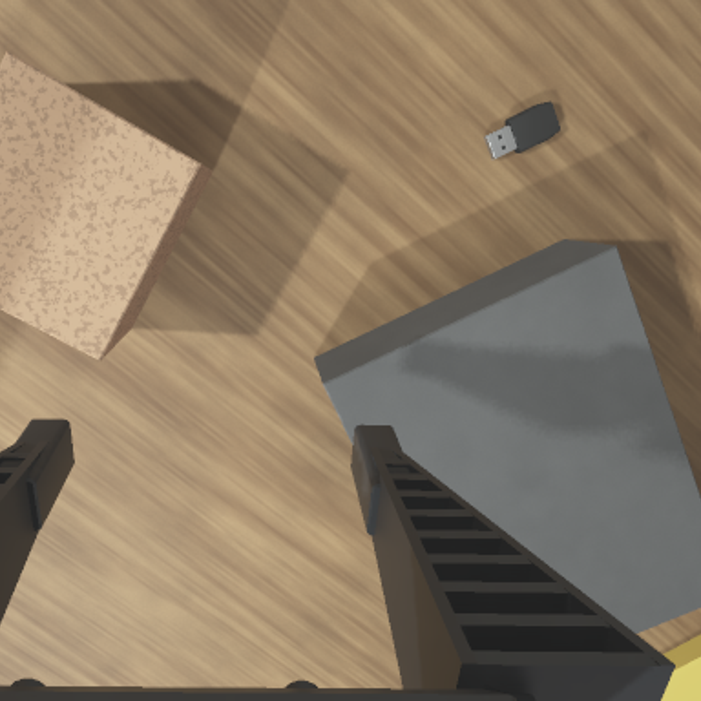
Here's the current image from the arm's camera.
Centering the claw on the USB stick @ (524, 130) means moving it 14.1 centimetres right and 7.0 centimetres up.
Aiming the end effector at the box @ (61, 210) requires, in the camera image, a move up.
Only counting the approach direction, the box @ (546, 426) is forward of the fingertip plane by 10.7 centimetres.
To line up with the surface at (305, 267), the gripper must shift right.
